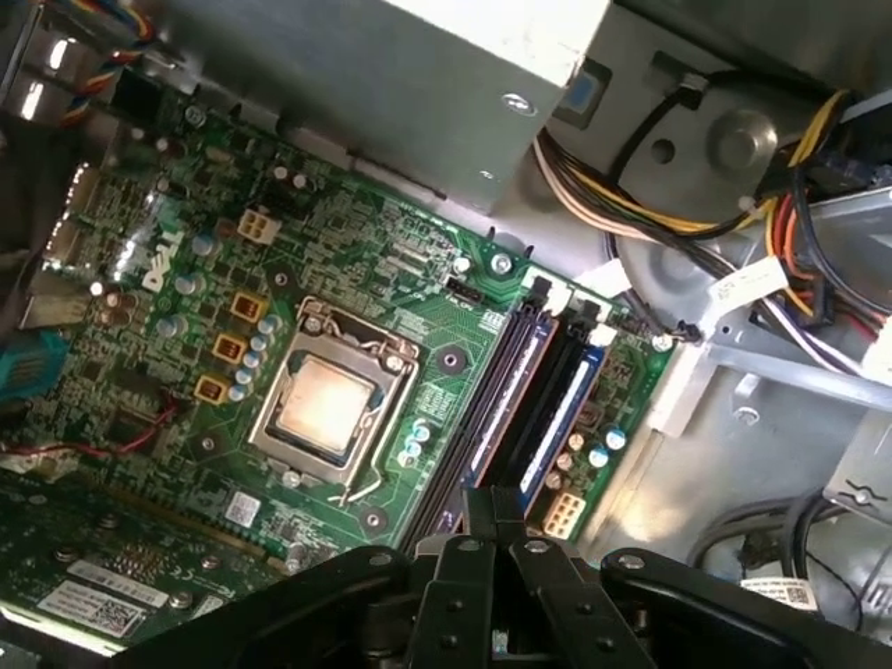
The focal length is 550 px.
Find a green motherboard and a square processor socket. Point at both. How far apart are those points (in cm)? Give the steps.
Green motherboard: at (283, 342), depth ≈ 22.0 cm
Square processor socket: at (344, 377), depth ≈ 21.9 cm
Gap across the image ≈ 2.8 cm
Depth gap = 22.0 - 21.9 = 0.1 cm
Straight-line distance = √(gap across the image² + depth gap²) = √(2.8² + 0.1²) = 2.8 cm
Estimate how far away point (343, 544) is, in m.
0.232
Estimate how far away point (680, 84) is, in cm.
22.0
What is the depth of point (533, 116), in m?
0.092
